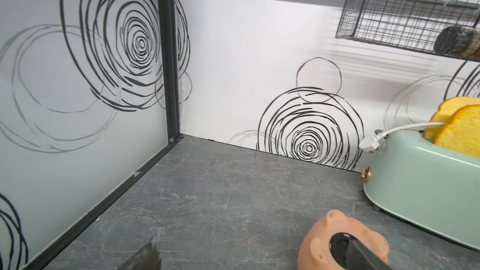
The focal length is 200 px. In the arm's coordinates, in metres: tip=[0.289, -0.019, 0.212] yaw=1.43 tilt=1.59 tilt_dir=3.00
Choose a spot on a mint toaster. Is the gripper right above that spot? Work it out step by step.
Mint toaster: pixel (466, 197)
Going straight down, the gripper lands: below the picture
Gap right in the picture ≈ 0.384 m
Gap up in the picture ≈ 0.203 m
Picture right, in the arm's axes = (cos(yaw), sin(yaw)) = (cos(1.43), sin(1.43)) = (0.140, 0.990)
Picture up, in the arm's axes = (-sin(yaw), cos(yaw)) = (-0.990, 0.140)
Move = gap right × picture right + gap up × picture up = 0.384 × (0.140, 0.990) + 0.203 × (-0.990, 0.140) = (-0.147, 0.409) m
Goal = tip + move = (0.289, -0.019) + (-0.147, 0.409) = (0.142, 0.390) m
Length of the move = √((-0.147)² + 0.409²) = 0.435 m
Lined up (within 0.02 m)? 0.435 ≥ 0.02, so no
